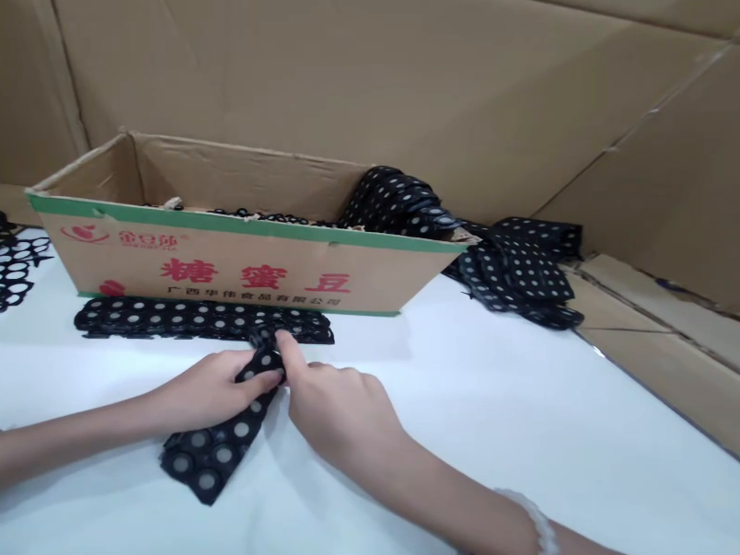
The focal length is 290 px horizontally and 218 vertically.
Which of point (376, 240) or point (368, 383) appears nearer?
point (368, 383)

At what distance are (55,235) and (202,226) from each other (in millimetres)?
137

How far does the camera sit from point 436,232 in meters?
0.364

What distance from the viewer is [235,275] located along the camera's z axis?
0.279m

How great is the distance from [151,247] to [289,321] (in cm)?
18.6

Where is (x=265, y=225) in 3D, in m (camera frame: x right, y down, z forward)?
(-0.085, -0.058, 0.234)

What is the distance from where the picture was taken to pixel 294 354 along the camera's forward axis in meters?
0.242

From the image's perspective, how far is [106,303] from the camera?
24.4 cm

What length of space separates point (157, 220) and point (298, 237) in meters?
0.124

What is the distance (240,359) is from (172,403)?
0.220 feet

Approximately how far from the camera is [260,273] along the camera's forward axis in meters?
0.284

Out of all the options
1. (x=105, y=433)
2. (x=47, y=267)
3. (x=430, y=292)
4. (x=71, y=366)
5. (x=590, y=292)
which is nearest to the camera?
(x=105, y=433)

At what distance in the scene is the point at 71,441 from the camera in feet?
0.432

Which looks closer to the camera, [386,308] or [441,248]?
[441,248]

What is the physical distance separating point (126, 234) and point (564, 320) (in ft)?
1.887

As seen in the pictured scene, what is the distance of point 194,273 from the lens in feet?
0.857

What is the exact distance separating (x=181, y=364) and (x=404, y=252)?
0.260 metres

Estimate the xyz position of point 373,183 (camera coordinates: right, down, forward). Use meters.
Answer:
(0.006, -0.191, 0.468)

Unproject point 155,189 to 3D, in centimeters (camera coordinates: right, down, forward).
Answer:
(-35.6, -20.3, 40.6)

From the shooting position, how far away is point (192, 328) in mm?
271

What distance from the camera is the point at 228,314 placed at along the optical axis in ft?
0.981

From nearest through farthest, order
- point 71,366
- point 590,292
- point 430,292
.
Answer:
1. point 71,366
2. point 430,292
3. point 590,292

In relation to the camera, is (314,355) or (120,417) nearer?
(120,417)
